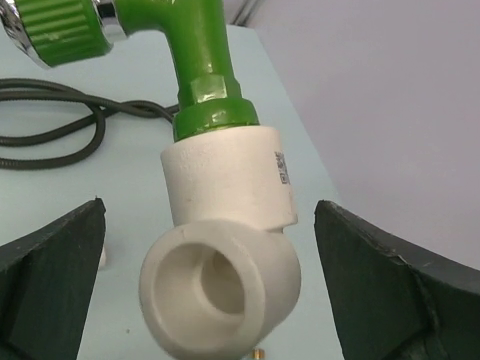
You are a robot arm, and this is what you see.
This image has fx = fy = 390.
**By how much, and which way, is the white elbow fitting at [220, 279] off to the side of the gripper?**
3 millimetres right.

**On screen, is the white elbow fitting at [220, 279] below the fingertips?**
Yes.

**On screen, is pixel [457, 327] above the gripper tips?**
No.

